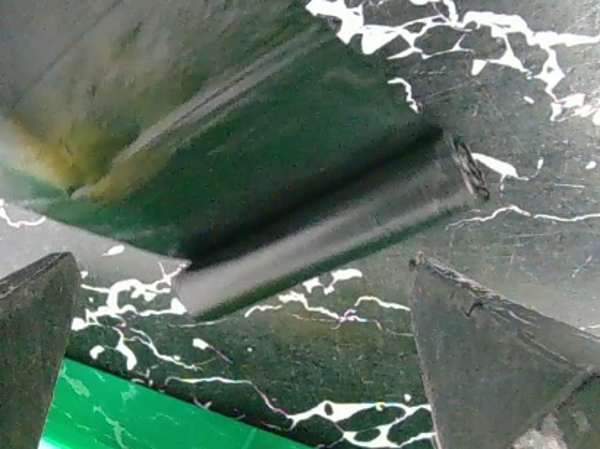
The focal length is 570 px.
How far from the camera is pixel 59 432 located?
24.7 cm

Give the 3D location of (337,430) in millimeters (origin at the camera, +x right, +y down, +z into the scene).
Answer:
(16, 93, 265)

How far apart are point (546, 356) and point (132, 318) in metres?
0.23

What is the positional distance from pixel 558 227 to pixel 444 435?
98 millimetres

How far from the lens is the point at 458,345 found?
0.12 meters

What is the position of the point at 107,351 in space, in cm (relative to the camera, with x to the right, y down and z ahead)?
(-10.2, 6.7, 29.7)

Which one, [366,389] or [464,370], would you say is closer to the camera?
[464,370]

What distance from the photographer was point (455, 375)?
4.76 inches

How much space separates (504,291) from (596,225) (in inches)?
1.49

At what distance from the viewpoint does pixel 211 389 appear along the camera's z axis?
0.924ft

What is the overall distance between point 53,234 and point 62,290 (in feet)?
0.51

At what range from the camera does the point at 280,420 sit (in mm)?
275

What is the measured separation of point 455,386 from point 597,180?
0.10m

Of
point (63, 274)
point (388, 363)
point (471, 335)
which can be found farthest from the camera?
point (388, 363)

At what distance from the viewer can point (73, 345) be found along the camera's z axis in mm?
304

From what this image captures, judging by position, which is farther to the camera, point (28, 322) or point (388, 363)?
point (388, 363)

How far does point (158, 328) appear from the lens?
10.88 inches

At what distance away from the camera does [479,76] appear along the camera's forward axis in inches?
7.21

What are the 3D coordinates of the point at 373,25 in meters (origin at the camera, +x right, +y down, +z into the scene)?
(0.024, -0.065, 0.186)

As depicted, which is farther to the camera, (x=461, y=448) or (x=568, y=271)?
(x=568, y=271)

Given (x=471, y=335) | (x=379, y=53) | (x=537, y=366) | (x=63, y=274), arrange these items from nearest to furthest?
(x=537, y=366) < (x=471, y=335) < (x=63, y=274) < (x=379, y=53)

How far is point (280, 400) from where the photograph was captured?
0.27 meters
